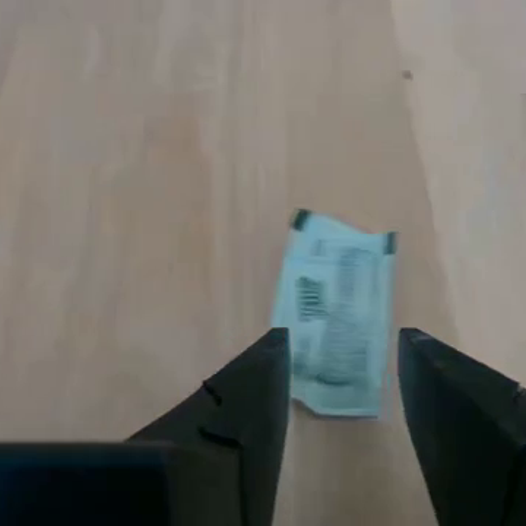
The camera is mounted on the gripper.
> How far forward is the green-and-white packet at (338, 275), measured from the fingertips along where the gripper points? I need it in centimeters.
3.1 centimeters
